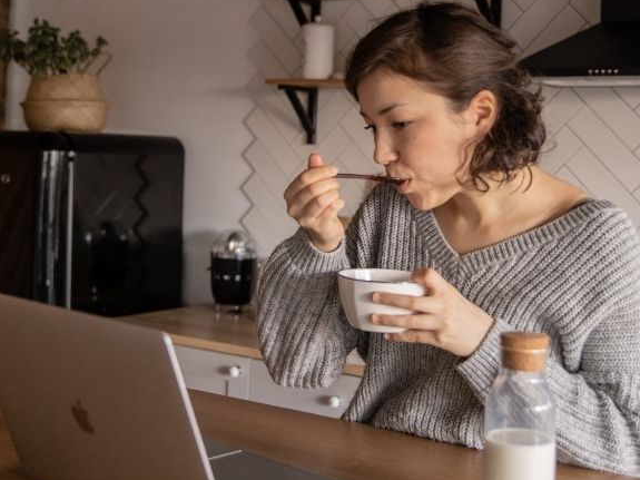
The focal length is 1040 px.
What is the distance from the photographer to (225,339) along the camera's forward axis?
2843 mm

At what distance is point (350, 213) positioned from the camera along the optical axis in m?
3.18

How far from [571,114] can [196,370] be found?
1.24 meters

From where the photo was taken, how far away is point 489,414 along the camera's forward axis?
1056 millimetres

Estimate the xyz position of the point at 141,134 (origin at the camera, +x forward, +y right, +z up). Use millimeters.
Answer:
(3729, -636, 378)

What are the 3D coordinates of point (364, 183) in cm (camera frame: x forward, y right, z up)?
(315, 14, 17)

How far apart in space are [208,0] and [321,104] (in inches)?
23.4

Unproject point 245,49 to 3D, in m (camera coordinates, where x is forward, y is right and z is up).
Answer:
(3.44, -0.25, 0.63)

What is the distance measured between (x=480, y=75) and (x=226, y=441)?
65cm

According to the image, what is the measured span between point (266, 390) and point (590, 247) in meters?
1.43

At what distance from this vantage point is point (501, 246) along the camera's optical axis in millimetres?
1577

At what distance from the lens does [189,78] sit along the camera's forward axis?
3.59m

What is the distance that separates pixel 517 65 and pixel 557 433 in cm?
60

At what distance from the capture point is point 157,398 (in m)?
0.95

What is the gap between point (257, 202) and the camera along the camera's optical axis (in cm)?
340

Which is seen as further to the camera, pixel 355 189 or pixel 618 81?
pixel 355 189

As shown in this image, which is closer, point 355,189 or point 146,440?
point 146,440

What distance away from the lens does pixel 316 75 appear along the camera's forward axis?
3.08 metres

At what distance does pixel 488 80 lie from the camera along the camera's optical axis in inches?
61.0

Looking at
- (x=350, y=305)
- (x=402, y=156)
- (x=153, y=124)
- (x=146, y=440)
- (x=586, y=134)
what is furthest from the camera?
(x=153, y=124)

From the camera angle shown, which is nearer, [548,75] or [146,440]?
[146,440]

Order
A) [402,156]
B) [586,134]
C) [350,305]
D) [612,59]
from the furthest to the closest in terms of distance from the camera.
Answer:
[586,134], [612,59], [402,156], [350,305]

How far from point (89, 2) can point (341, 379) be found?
1974mm
